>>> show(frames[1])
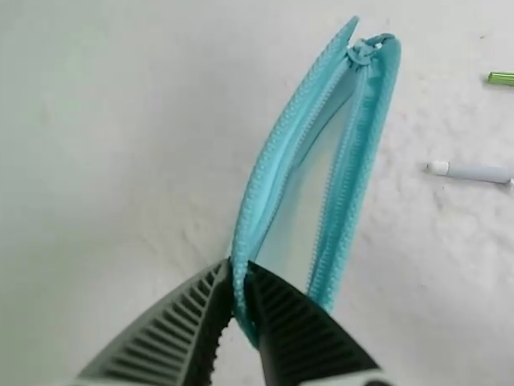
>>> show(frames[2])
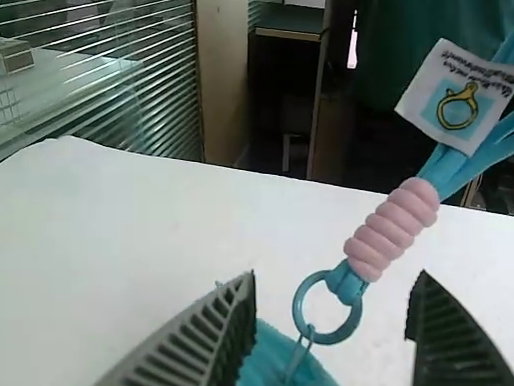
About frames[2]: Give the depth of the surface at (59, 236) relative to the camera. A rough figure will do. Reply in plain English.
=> I'd say 54 cm.
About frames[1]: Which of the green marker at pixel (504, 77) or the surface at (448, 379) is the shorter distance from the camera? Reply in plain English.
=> The surface at (448, 379) is nearer the lens.
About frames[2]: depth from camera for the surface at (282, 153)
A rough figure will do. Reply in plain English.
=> The camera is 211 cm from the surface at (282, 153).
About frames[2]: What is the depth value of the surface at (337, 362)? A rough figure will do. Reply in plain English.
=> Around 38 cm.
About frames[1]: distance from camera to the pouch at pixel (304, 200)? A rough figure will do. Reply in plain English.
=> Estimated at 32 cm.
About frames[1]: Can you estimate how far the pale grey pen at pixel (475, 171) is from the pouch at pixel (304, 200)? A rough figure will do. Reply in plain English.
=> Around 14 cm.
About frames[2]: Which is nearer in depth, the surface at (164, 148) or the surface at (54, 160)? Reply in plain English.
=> The surface at (54, 160) is in front.
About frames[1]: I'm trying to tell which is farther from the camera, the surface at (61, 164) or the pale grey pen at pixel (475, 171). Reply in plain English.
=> The surface at (61, 164) is the more distant one.
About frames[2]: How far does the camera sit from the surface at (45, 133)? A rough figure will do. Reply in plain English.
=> 79 cm, roughly.
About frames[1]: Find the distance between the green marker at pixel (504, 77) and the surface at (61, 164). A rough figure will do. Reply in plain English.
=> roughly 41 cm
